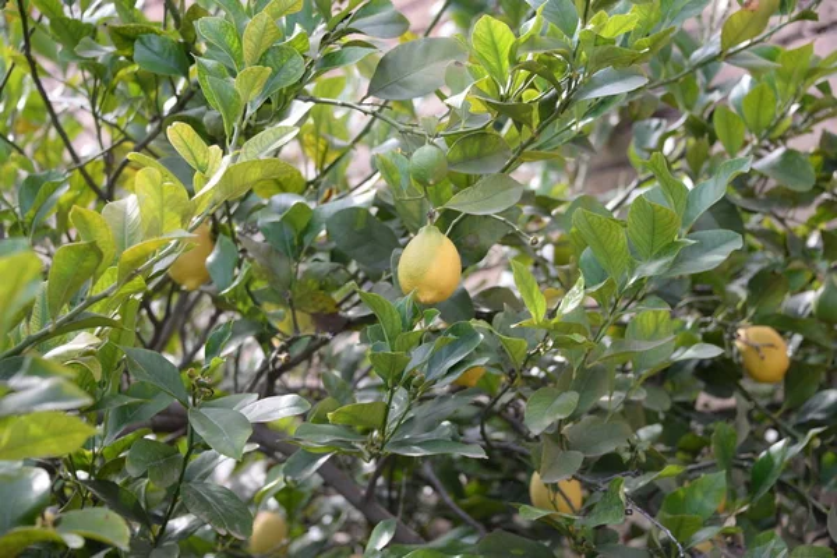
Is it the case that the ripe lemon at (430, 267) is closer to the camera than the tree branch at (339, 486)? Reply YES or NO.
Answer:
YES
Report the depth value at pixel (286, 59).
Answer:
134 centimeters
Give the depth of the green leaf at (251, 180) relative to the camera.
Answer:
122 centimeters
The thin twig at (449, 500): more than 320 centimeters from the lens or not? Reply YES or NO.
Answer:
NO
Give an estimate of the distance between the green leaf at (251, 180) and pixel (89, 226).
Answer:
14 centimeters
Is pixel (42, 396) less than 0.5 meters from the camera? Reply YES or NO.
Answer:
NO
